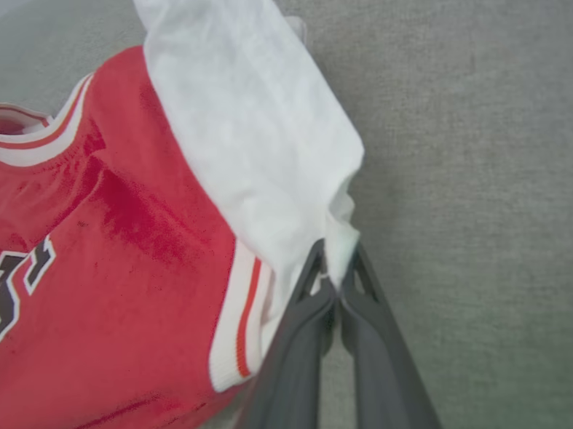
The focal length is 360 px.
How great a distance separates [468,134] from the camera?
0.127 metres

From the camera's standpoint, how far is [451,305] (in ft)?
0.363

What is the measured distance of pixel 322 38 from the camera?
0.587 feet

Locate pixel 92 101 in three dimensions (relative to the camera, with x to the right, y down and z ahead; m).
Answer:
(-0.080, -0.047, 0.160)

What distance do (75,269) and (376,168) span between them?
122 millimetres

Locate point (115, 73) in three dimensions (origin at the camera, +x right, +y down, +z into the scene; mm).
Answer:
(-71, -59, 159)

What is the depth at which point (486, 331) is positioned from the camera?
104 millimetres

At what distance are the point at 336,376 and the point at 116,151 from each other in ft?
0.390

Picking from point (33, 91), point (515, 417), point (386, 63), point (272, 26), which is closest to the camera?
point (515, 417)

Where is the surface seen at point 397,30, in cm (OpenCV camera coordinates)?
(5.1, -8.5, 16.0)

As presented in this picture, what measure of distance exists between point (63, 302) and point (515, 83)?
190 millimetres

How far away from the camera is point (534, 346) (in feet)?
0.317

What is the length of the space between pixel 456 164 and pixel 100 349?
142 millimetres

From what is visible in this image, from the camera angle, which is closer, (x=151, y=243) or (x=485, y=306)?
(x=485, y=306)

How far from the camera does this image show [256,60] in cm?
12.5

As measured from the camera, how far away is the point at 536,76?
12.4 centimetres

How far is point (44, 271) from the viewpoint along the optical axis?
14.9 cm

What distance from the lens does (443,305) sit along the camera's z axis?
0.367 ft

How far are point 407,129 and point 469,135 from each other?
0.024 metres

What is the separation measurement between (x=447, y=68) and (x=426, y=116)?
2.4 cm

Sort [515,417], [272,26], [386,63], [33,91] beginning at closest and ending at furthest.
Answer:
1. [515,417]
2. [272,26]
3. [386,63]
4. [33,91]

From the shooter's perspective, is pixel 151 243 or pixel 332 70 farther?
pixel 332 70

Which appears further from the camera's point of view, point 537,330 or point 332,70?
point 332,70
